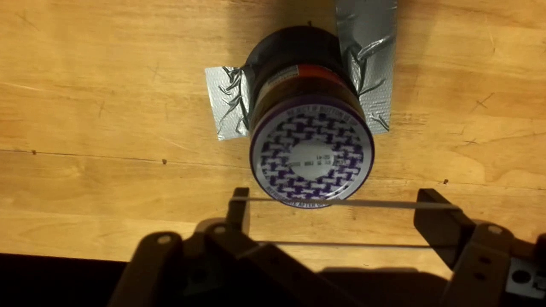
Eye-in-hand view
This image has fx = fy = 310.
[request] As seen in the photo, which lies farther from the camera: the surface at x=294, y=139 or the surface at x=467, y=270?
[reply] surface at x=294, y=139
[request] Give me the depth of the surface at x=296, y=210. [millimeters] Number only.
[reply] 344
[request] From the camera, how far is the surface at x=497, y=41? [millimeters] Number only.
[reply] 259
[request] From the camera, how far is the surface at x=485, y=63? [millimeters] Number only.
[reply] 266
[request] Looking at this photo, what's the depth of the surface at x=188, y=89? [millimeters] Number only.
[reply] 283
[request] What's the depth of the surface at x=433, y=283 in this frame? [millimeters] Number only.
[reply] 90
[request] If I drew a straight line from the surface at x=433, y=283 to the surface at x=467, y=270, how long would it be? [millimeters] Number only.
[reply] 10
